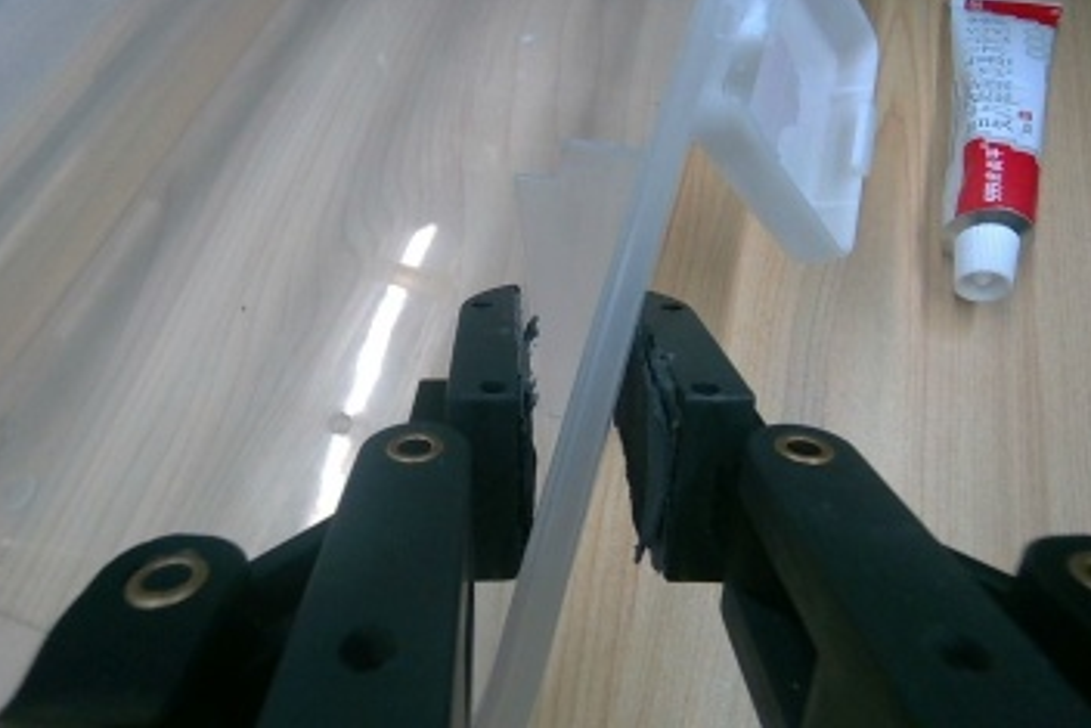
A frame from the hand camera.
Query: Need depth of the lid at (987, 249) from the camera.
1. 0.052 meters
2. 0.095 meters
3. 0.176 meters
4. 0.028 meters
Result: 3
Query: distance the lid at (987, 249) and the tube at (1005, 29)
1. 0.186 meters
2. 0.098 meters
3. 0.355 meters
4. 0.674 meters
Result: 2
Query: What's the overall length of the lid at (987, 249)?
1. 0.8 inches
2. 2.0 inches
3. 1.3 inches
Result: 1
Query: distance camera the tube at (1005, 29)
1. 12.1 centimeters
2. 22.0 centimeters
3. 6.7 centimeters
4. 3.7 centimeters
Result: 2
